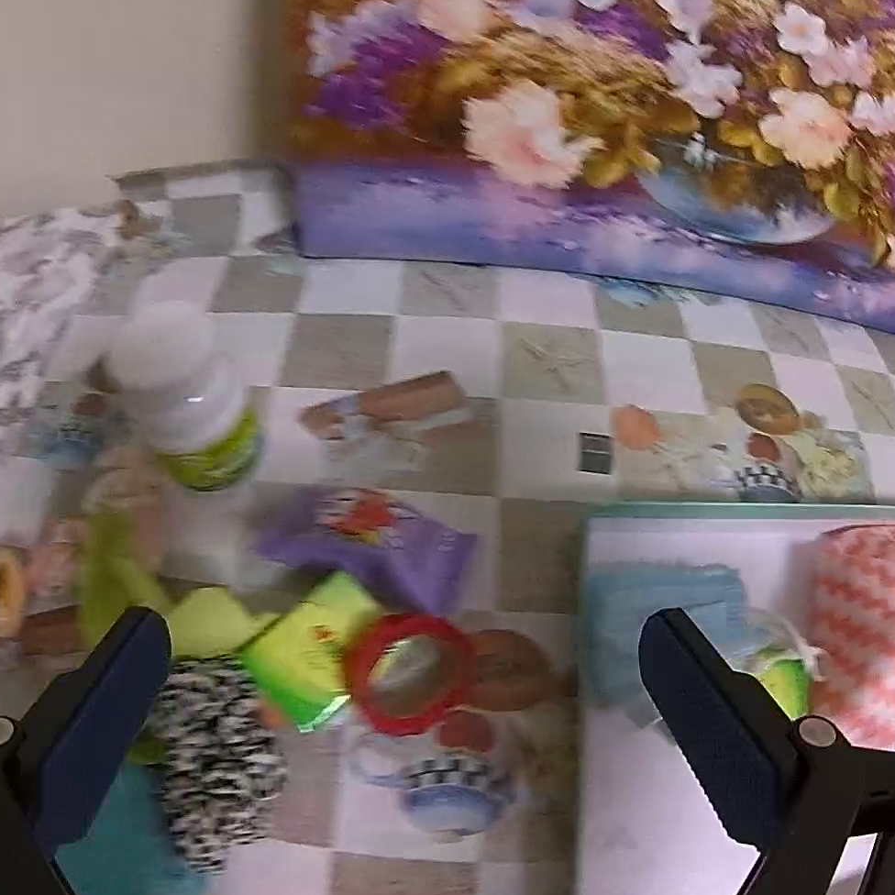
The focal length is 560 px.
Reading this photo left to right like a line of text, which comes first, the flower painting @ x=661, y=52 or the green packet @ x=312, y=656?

the green packet

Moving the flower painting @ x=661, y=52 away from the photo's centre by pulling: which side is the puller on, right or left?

right

